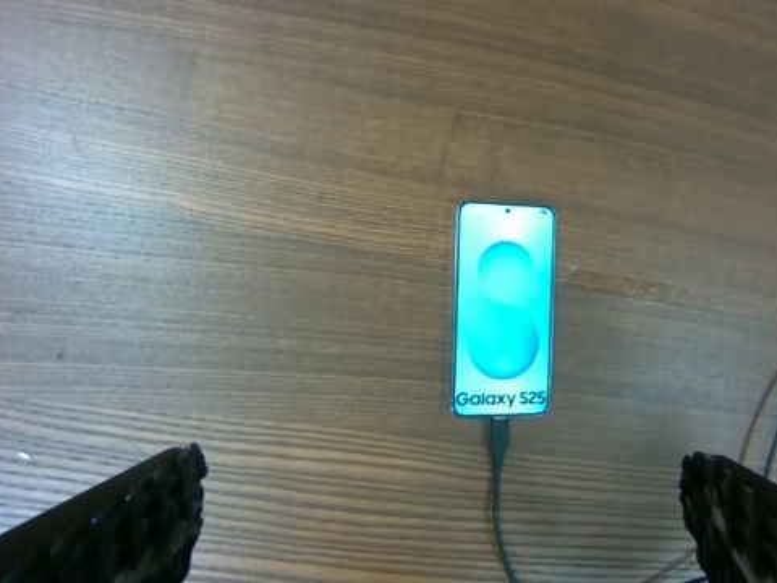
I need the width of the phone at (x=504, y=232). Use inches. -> ~3 inches
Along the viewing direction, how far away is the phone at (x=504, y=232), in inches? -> ~14 inches
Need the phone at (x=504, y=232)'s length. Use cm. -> ~14 centimetres
